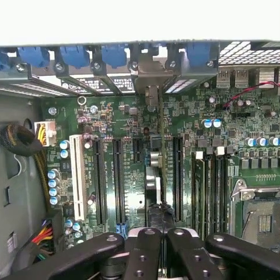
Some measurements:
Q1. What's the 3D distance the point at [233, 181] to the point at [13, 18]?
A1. 9.1 inches

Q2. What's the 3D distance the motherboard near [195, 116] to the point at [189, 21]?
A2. 6.3 inches

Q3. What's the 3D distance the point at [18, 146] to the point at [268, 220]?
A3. 10.0 inches

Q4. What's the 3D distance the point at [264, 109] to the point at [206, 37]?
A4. 7.2 inches

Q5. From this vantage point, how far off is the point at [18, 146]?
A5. 7.0 inches

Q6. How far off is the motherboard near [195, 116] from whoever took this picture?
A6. 9.2 inches

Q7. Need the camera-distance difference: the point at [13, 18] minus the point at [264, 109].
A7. -6.0 inches

